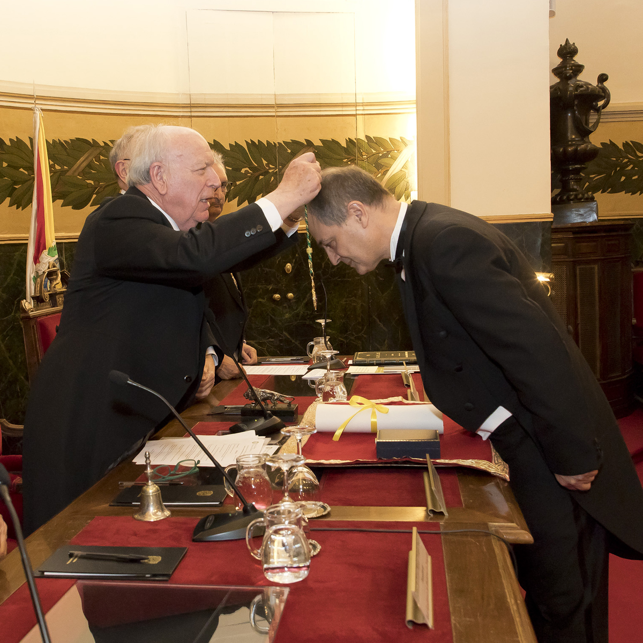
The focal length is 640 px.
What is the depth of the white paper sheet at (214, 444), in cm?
171.0
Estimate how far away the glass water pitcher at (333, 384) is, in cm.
209.6
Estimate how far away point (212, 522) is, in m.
1.197
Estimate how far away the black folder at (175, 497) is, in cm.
139.6
